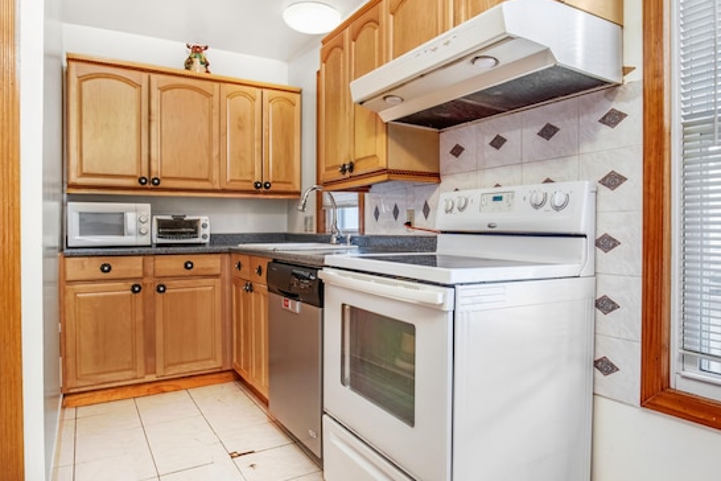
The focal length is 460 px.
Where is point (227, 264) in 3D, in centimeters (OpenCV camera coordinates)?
(-92, 17, 324)

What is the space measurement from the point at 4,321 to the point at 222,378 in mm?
2016

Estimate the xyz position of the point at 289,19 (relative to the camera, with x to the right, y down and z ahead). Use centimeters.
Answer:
(-43, -136, 285)

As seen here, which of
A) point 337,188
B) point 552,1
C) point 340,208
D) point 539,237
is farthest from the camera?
point 340,208

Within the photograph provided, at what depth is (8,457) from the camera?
1387 millimetres

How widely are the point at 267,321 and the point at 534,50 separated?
191 centimetres

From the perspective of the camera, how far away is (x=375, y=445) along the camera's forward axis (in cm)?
156

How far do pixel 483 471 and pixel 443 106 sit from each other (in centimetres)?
131

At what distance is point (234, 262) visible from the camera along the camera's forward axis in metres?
3.18

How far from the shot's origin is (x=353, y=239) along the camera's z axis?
304 centimetres

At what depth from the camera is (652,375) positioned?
145 cm

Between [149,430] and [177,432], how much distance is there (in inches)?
6.3

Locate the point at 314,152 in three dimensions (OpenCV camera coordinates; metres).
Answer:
(-0.36, -0.69, 3.64)

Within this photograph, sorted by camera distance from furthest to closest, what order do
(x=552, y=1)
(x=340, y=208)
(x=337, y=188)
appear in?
(x=340, y=208) > (x=337, y=188) > (x=552, y=1)

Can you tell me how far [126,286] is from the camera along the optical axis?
2.98 metres

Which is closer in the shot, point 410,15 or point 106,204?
point 410,15

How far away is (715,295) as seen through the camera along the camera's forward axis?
4.41 ft

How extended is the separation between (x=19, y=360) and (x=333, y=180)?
1670 millimetres

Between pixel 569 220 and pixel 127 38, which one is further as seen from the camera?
pixel 127 38

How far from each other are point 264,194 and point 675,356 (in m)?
2.93

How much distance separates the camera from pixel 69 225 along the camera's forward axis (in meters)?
2.98

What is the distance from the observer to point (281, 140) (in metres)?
3.70

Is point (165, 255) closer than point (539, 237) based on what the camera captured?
No
